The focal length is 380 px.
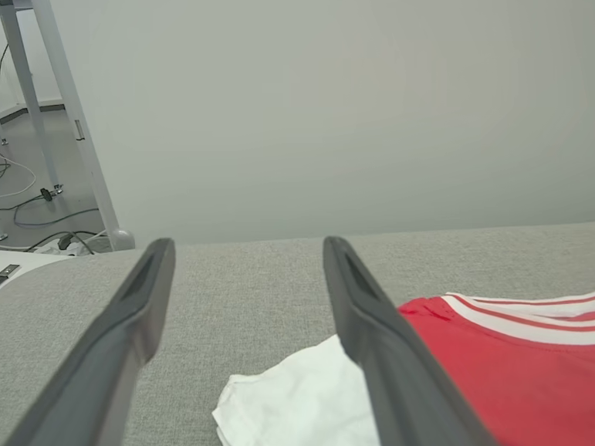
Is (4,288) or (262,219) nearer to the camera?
(4,288)

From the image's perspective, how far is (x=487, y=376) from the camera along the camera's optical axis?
0.777 ft

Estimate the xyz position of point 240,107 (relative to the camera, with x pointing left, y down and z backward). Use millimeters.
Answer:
(85, -172, -551)

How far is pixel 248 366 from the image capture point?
264 millimetres

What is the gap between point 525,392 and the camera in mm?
224

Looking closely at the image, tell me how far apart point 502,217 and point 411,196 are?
15.1cm

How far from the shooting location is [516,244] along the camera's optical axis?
0.41m

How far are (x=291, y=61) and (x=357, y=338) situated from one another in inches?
19.85

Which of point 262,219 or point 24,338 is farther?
point 262,219

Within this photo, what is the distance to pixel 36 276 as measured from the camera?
0.39m

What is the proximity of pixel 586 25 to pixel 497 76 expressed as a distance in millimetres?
113

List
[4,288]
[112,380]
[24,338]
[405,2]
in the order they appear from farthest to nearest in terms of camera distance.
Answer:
[405,2], [4,288], [24,338], [112,380]

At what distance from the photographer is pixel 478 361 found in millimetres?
250

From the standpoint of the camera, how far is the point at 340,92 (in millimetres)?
546

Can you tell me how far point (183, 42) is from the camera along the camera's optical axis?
19.69 inches

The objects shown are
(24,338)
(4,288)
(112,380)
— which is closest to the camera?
(112,380)

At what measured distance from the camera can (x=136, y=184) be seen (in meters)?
0.61

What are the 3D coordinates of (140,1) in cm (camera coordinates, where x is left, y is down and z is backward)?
(20.8, -29.7, -47.1)

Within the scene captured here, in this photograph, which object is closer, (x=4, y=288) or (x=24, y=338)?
(x=24, y=338)

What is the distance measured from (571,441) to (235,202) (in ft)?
1.71

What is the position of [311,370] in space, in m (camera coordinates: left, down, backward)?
(-0.008, 0.096, -0.247)

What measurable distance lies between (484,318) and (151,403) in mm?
238

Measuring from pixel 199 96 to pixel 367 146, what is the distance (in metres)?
0.26
